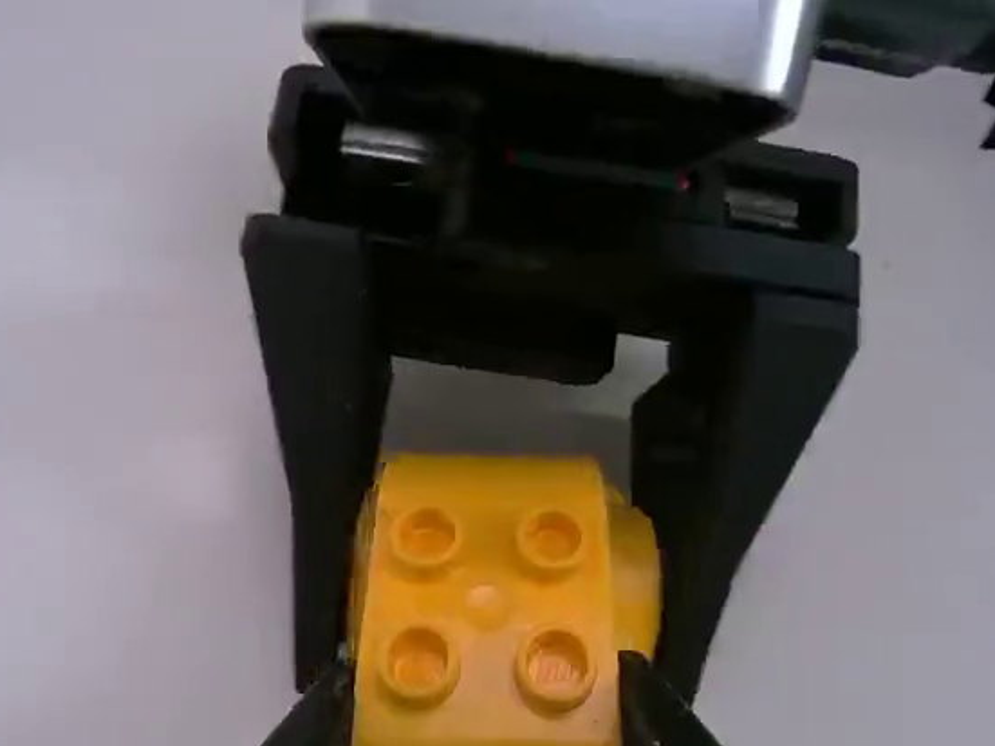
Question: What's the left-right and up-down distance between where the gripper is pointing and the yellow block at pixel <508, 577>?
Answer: right by 0.1 in, then up by 0.6 in

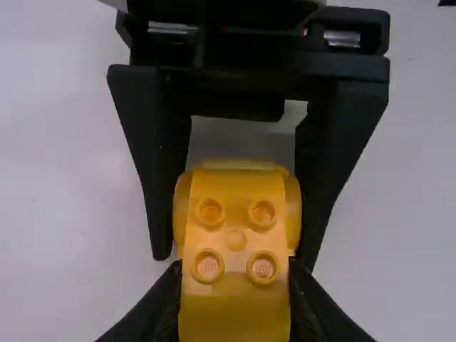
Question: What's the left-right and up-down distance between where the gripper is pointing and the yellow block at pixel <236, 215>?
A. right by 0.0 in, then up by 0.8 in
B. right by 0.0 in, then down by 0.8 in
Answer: A. right by 0.0 in, then up by 0.8 in

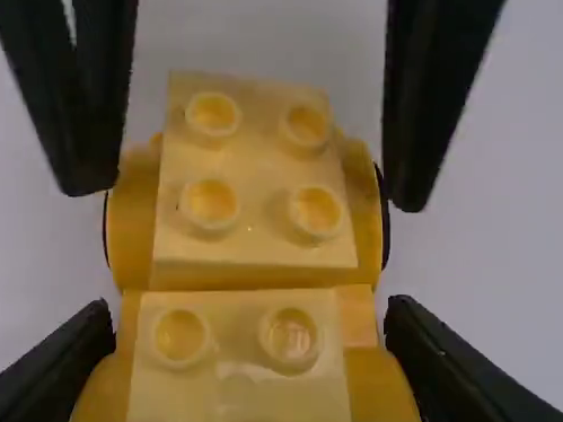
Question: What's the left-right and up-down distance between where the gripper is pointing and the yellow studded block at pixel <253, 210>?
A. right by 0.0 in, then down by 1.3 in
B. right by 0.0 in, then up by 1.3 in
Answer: B. right by 0.0 in, then up by 1.3 in

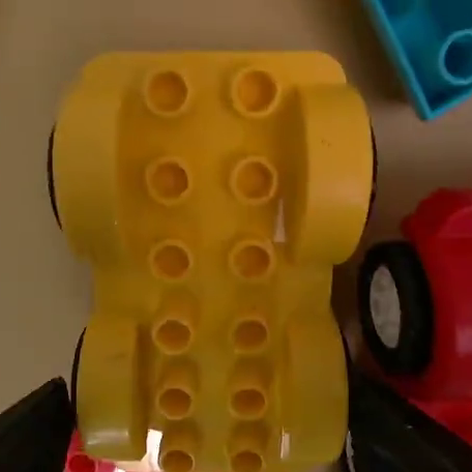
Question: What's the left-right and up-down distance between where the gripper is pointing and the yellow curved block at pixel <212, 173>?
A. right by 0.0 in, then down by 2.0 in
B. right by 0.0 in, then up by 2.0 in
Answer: B. right by 0.0 in, then up by 2.0 in

